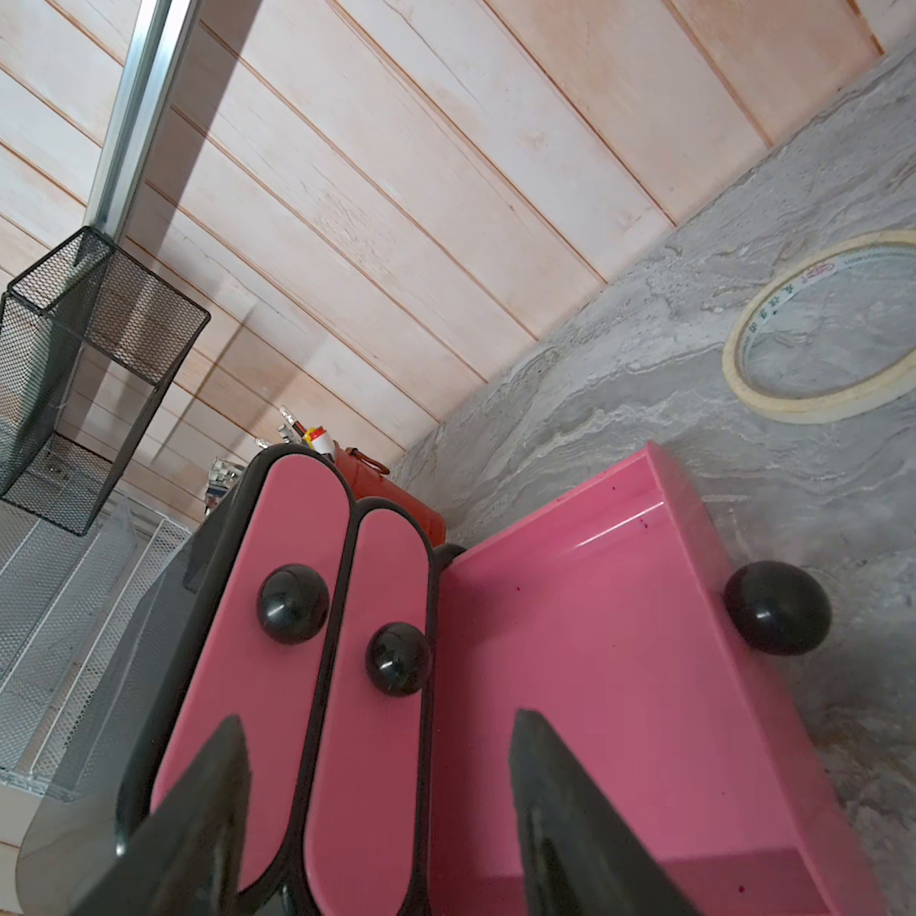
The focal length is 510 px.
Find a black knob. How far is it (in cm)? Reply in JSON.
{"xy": [295, 589], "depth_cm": 20.9}
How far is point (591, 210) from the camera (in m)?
0.427
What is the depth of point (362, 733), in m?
0.220
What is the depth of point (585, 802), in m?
0.069
